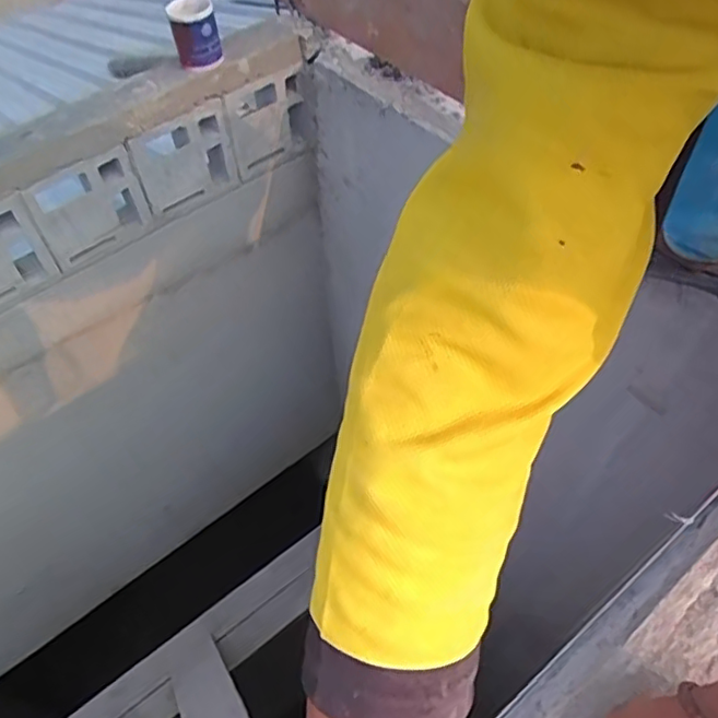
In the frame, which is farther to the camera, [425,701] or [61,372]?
[61,372]

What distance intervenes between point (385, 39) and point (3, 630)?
183.9 cm

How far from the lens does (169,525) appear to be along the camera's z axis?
1965 mm

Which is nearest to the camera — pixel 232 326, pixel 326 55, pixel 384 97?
pixel 384 97

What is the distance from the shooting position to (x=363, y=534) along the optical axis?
0.767 feet

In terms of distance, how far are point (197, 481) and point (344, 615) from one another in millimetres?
1806

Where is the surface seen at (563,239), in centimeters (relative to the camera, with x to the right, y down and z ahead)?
(6.6, -3.8, 20.4)

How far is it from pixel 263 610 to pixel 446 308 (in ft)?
6.130

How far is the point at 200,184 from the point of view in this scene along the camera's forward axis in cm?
129.6

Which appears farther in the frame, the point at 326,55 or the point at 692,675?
the point at 326,55

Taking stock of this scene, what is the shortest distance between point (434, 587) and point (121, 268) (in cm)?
119.1

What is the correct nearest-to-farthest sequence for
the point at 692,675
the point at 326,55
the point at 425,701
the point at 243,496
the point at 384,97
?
1. the point at 425,701
2. the point at 692,675
3. the point at 384,97
4. the point at 326,55
5. the point at 243,496

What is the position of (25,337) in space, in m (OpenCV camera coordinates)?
(-0.656, -0.043, 1.222)

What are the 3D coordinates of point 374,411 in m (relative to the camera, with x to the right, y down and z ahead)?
(0.006, 0.020, 0.234)

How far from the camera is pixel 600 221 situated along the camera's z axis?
20.6cm

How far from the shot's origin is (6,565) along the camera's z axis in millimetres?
1641

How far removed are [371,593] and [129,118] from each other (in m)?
1.110

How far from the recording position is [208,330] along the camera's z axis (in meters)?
1.608

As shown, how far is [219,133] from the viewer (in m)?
1.248

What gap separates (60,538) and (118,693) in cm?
47.8

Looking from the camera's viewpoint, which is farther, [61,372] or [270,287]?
[270,287]

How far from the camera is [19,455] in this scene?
4.742 ft

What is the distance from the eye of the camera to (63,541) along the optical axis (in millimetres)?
1717
